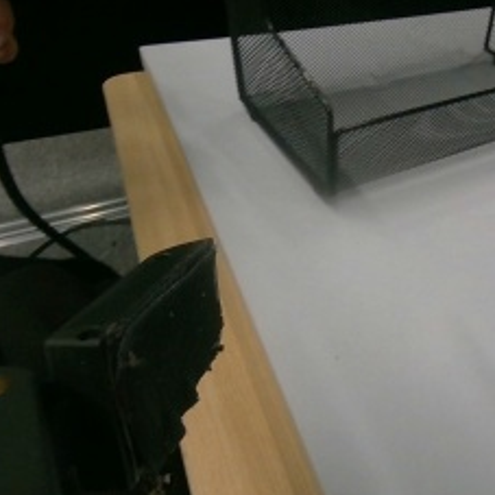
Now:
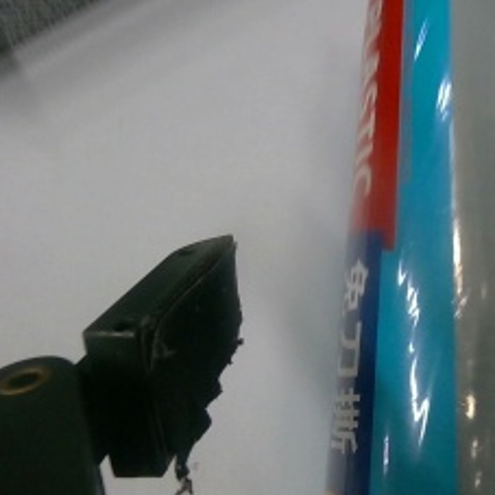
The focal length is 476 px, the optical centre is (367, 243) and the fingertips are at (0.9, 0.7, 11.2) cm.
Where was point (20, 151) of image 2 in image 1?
[371, 237]
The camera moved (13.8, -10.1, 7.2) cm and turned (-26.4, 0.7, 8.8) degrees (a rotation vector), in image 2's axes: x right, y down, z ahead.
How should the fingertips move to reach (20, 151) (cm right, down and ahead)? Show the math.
Same point in image 1: (371, 237)
Lens distortion: small
Corrected for the turn = (371, 237) rotated by (26.4, -0.7, -8.8) degrees = (346, 0)
Disparity in x = 346 - 20 = 326 px
Pixels from centre = 346 - 367 = -21 px
Depth = (focal length * move right - pixels from centre * move ahead) / disparity = (476 * 13.8 - (-21) * 7.2) / 326 = (6568.8 - (-151.2)) / 326 = 6720 / 326 = 20.6 cm
Right of the camera ~ -15.2 cm
Down from the camera ~ -4.0 cm
Offset = (right, down, depth) - fingertips = (-15.2, -4.0, 20.6) - (0.9, 0.7, 11.2) = (-16.1, -4.7, 9.4) cm
Would the fingertips close on that exact spot? no
